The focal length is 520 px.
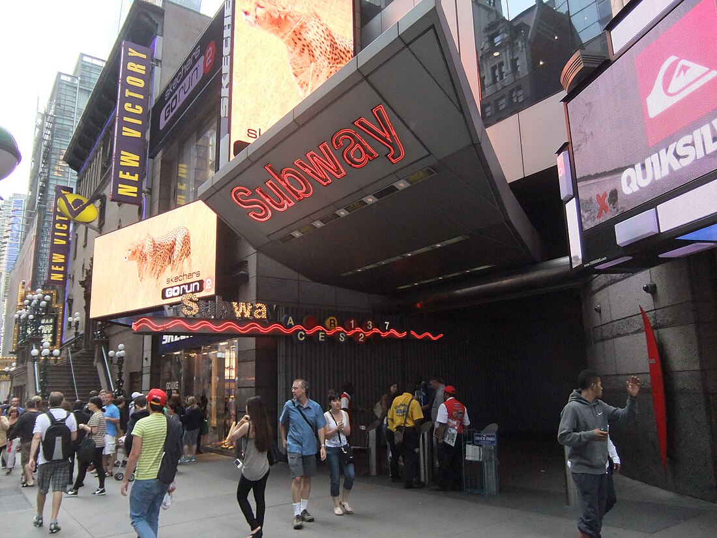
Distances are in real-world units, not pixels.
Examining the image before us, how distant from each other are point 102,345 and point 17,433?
2033cm

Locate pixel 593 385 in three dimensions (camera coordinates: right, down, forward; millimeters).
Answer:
(2439, 1211, 5391)

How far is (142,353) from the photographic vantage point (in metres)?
23.4

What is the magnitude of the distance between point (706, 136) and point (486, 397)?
1467cm

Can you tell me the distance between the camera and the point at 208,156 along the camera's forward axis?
2027 cm

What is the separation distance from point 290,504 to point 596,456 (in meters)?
5.47

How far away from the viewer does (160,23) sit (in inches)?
1137

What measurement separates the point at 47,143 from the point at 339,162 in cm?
8535

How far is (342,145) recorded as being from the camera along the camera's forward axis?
30.6ft

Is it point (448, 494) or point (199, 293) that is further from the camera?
point (199, 293)

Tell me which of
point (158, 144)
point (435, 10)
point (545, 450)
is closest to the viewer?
point (435, 10)

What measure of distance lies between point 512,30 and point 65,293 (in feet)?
131

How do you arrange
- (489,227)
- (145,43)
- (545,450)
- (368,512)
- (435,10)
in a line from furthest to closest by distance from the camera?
(145,43), (545,450), (489,227), (368,512), (435,10)

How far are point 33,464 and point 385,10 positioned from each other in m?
16.8

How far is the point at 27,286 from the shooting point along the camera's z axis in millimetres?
64625

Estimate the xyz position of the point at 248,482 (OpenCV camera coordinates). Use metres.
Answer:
(-1.36, 2.64, 6.43)

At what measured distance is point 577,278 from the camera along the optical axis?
38.8ft

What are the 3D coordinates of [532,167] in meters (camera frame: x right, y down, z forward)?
(4.02, -2.34, 11.98)

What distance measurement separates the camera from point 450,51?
7109mm

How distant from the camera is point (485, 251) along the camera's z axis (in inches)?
468

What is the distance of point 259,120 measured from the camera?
14969 millimetres

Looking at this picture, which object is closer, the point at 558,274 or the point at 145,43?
the point at 558,274

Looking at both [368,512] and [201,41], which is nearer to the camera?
[368,512]
